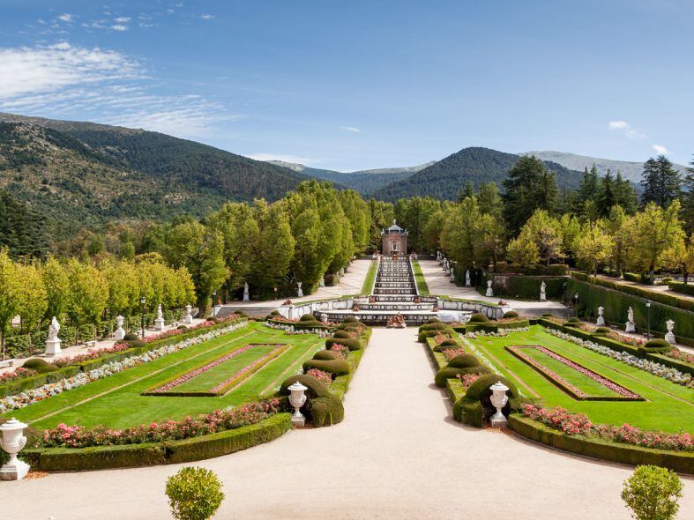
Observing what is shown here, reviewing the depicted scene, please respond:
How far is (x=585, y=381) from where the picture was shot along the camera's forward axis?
75.8 ft

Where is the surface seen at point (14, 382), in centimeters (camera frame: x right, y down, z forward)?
(-1222, 454, 2158)

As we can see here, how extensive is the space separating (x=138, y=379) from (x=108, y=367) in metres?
1.92

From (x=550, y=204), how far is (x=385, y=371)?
53104 mm

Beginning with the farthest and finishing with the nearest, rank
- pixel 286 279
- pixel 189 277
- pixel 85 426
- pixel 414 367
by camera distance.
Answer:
pixel 286 279 > pixel 189 277 > pixel 414 367 > pixel 85 426

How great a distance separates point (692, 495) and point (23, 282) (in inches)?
1327

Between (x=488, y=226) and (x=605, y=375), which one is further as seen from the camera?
(x=488, y=226)

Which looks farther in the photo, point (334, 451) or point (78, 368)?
point (78, 368)

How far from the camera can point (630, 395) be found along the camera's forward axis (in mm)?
20187

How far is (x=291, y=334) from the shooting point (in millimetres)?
40406

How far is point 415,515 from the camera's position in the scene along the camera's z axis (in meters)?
11.1

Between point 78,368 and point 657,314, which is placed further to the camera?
point 657,314

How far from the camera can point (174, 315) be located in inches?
1932

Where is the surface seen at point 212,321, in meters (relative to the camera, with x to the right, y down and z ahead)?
(-10.30, 4.79, 44.17)

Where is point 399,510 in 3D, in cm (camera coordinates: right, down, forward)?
(108, 517, 1130)

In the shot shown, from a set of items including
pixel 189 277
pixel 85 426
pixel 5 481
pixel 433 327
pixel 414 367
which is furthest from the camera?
pixel 189 277

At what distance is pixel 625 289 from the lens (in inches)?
1763

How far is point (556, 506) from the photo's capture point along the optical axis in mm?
11328

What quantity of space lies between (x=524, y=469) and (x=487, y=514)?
3182 millimetres

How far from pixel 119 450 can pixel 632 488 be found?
1220 cm

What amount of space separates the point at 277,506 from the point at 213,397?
10496 millimetres

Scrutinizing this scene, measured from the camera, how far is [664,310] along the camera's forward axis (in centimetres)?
3816

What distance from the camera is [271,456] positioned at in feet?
50.3
